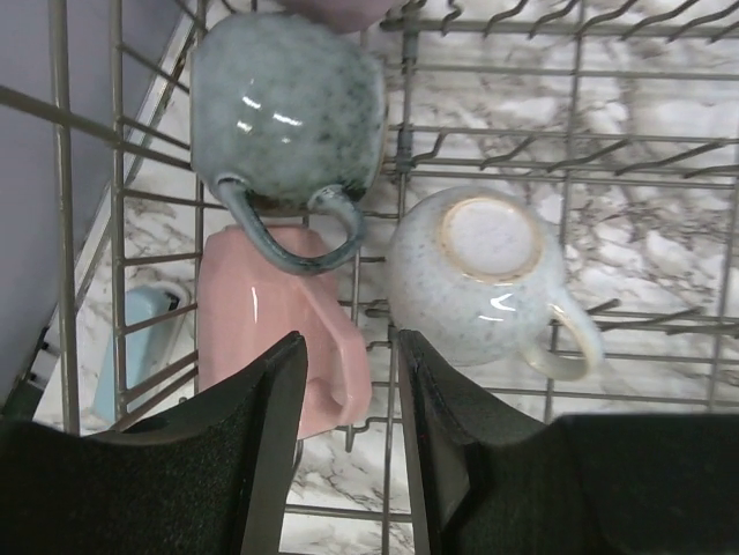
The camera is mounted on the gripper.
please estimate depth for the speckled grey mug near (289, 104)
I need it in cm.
18.8 cm
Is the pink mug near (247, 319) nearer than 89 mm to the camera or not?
no
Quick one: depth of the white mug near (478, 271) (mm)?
213 mm
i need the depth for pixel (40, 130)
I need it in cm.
29.3 cm
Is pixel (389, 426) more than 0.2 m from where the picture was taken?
yes
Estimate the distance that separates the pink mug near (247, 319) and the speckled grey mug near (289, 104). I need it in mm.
99 mm
